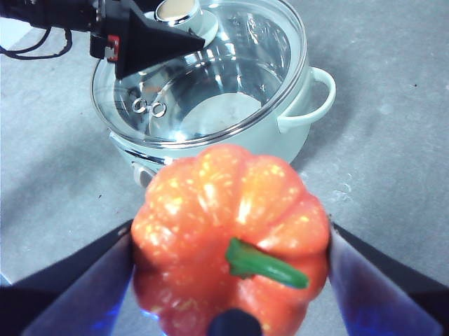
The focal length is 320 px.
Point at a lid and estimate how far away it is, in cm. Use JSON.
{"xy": [203, 96], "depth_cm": 46.8}
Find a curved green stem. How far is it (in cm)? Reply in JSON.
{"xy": [248, 262], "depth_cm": 9.2}
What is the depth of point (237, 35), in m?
0.414
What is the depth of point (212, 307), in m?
0.093
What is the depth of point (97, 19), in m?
0.282
